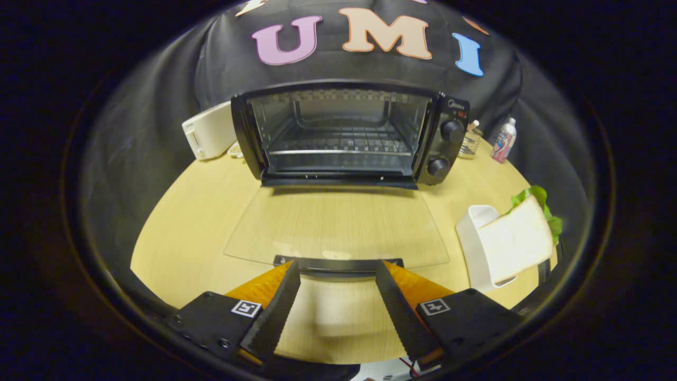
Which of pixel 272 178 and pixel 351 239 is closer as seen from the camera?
pixel 351 239

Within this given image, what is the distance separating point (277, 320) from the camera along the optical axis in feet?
0.230

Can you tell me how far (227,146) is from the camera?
0.425 meters

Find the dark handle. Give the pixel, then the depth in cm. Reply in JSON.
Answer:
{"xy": [338, 263], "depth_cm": 16.5}

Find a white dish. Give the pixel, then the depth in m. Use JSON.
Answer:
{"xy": [473, 248], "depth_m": 0.176}

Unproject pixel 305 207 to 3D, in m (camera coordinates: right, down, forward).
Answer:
(-0.058, 0.018, 0.272)

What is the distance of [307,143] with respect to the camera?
1.057 ft

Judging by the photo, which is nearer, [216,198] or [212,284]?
[212,284]

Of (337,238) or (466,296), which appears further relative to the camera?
(337,238)

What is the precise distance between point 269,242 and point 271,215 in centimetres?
5.7

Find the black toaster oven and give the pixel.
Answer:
(349, 132)

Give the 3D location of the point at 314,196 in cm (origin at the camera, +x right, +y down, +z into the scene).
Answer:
(-4.7, -0.3, 29.3)

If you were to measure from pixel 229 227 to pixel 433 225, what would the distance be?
324 millimetres

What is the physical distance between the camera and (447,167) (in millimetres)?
243

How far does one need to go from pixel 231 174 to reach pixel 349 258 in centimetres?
33.6

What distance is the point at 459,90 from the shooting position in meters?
0.480

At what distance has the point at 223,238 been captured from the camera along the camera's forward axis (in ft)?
0.708

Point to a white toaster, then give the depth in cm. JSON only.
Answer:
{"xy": [209, 129], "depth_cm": 33.4}

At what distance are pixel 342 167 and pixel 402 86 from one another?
0.580 feet

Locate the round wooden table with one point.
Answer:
(185, 211)

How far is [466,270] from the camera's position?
174mm

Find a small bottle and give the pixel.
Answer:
(503, 140)

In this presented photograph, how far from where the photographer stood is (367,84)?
0.541ft
